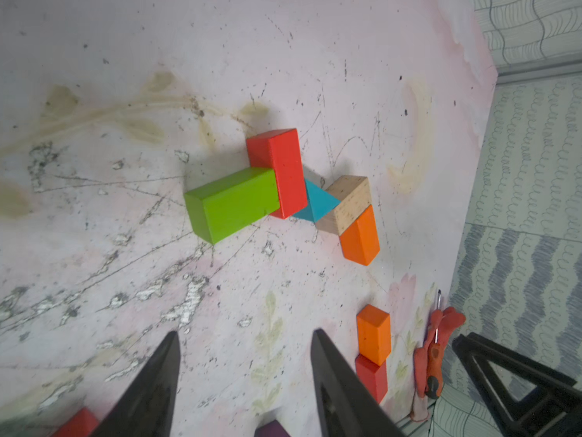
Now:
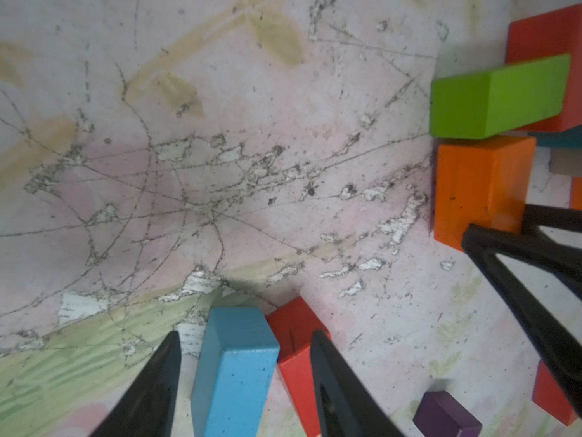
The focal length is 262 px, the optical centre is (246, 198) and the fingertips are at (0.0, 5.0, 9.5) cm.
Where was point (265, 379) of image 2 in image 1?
out of view
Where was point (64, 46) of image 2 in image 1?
out of view
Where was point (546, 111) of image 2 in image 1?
[267, 210]
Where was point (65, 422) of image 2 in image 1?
out of view
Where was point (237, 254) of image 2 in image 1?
out of view
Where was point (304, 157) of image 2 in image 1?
[56, 287]
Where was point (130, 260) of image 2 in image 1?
out of view
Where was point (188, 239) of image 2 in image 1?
out of view
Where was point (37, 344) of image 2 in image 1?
out of view
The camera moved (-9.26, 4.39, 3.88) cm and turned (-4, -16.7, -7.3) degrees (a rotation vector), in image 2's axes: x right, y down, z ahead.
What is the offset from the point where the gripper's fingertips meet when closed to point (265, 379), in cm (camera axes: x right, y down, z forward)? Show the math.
Same point in image 1: out of view, so can't triangulate
Depth ≈ 12.1 cm
Right of the camera ≈ 0.8 cm
Down from the camera ≈ 7.8 cm
Offset = (right, down, depth) - fingertips = (0.8, 7.8, 12.1) - (0.0, 5.0, 9.5) = (0.8, 2.8, 2.6) cm
Between the fingers? no
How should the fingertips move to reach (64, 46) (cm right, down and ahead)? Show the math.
Same point in image 1: out of view, so can't triangulate
Depth ≈ 9.3 cm
Right of the camera ≈ -6.5 cm
Down from the camera ≈ -5.0 cm
Offset = (right, down, depth) - fingertips = (-6.5, -5.0, 9.3) - (0.0, 5.0, 9.5) = (-6.5, -10.0, -0.2) cm
Between the fingers? no
